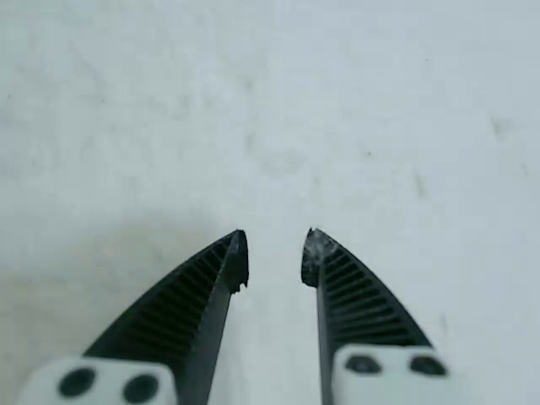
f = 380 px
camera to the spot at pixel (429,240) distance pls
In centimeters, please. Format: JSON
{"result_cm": 20.7}
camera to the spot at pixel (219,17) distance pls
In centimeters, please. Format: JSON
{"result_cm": 19.4}
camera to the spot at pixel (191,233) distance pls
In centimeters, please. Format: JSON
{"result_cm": 16.8}
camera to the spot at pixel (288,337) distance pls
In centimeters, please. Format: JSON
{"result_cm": 17.5}
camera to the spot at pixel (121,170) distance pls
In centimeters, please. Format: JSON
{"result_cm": 16.8}
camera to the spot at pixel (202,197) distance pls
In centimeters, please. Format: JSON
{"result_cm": 17.6}
